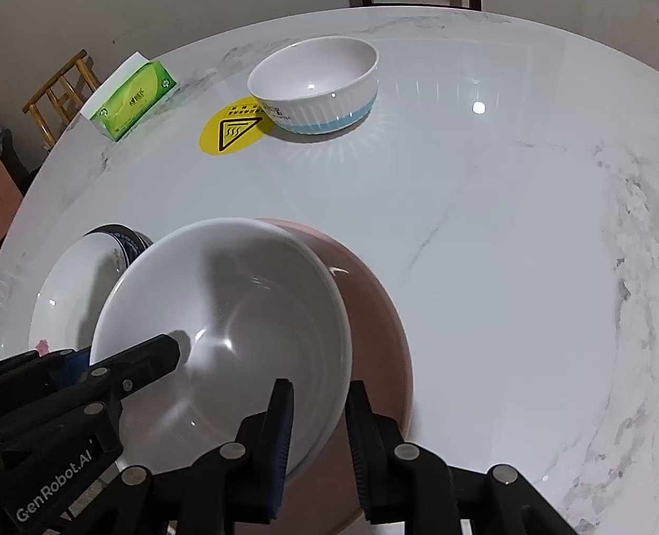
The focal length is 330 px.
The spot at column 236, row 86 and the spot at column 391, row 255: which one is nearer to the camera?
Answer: The spot at column 391, row 255
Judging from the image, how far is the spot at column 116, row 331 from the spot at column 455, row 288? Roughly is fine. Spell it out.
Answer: Nineteen centimetres
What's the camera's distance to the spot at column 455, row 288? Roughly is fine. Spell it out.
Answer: Twenty centimetres
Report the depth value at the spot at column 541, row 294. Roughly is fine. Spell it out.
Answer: Eighteen centimetres
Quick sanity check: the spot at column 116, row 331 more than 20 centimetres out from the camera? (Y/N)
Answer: N
